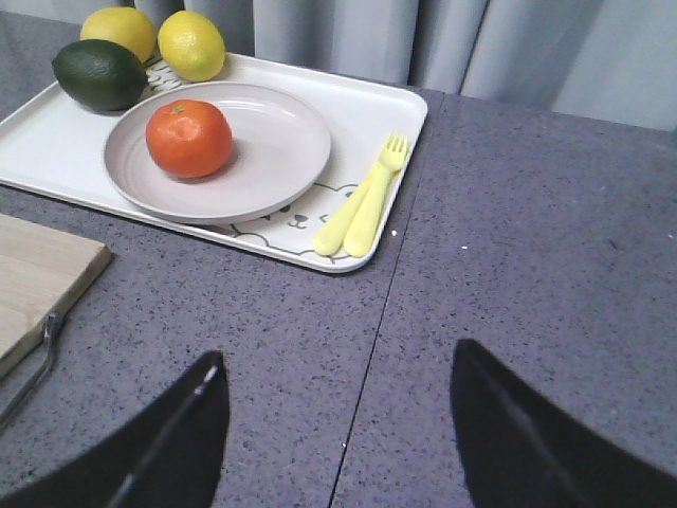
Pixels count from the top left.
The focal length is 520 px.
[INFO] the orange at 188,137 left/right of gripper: Left.
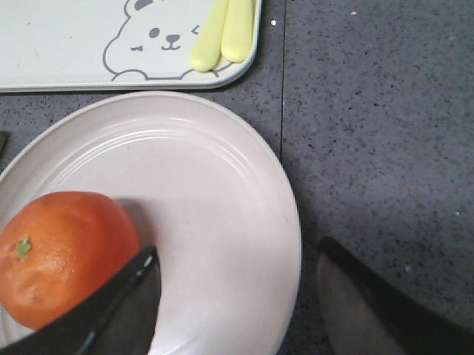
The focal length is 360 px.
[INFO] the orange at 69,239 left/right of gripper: Left.
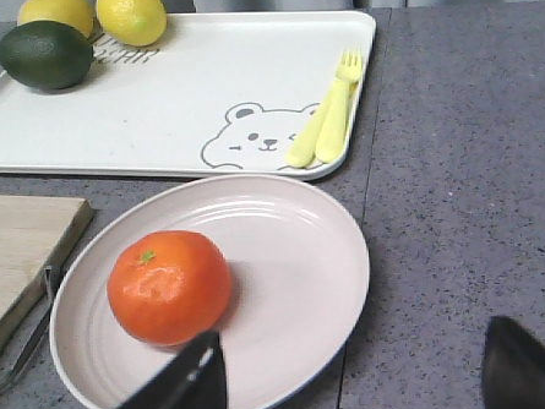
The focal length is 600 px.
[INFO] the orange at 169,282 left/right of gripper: Left.
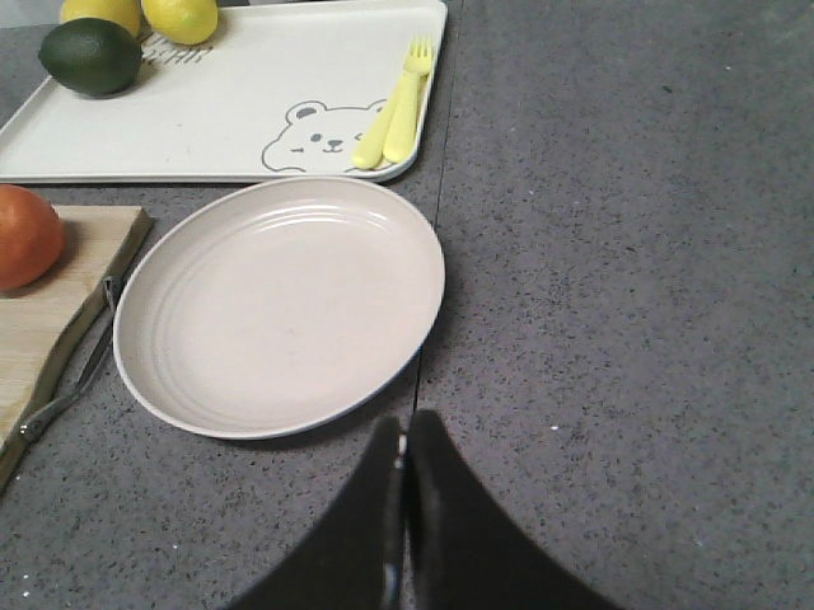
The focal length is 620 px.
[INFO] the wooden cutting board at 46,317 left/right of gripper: Left.
